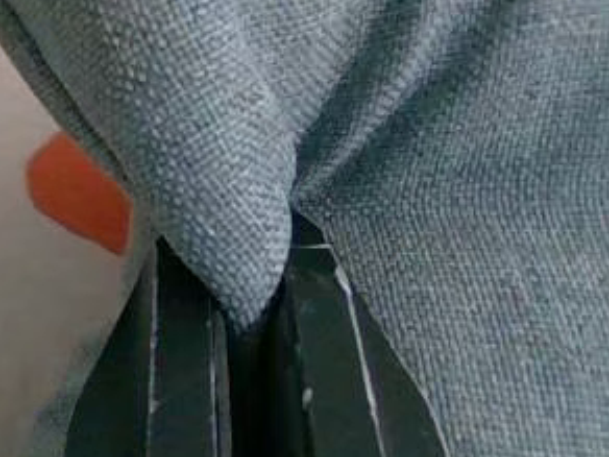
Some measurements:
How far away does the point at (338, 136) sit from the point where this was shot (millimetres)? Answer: Approximately 101 mm
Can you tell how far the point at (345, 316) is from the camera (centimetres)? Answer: Approximately 8.5 cm
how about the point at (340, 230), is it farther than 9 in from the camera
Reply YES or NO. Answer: NO
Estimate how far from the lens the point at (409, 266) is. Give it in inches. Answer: Approximately 4.0 in
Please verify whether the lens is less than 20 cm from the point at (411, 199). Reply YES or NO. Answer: YES
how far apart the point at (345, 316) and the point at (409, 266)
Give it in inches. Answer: Approximately 0.8 in
